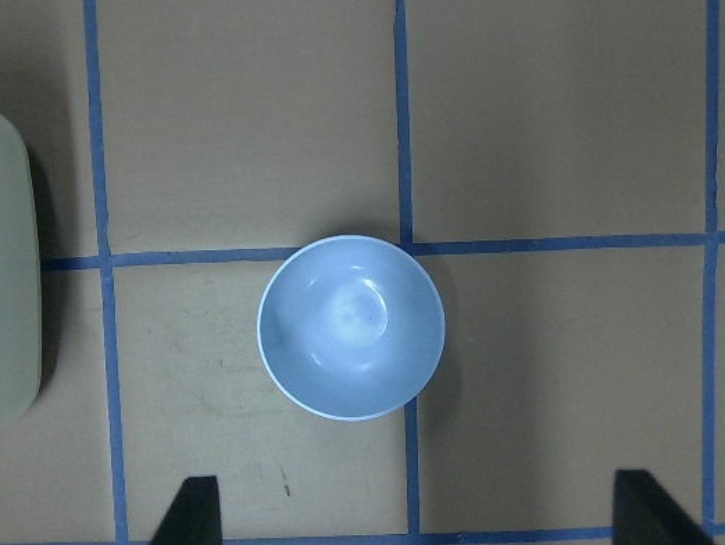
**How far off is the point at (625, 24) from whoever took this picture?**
roughly 497 millimeters

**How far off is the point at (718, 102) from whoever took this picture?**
roughly 501 millimeters

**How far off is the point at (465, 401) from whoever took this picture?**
roughly 528 millimeters

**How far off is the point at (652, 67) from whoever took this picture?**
roughly 499 millimeters

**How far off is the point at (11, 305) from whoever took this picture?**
roughly 469 millimeters

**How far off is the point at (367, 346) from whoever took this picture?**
roughly 520 millimeters

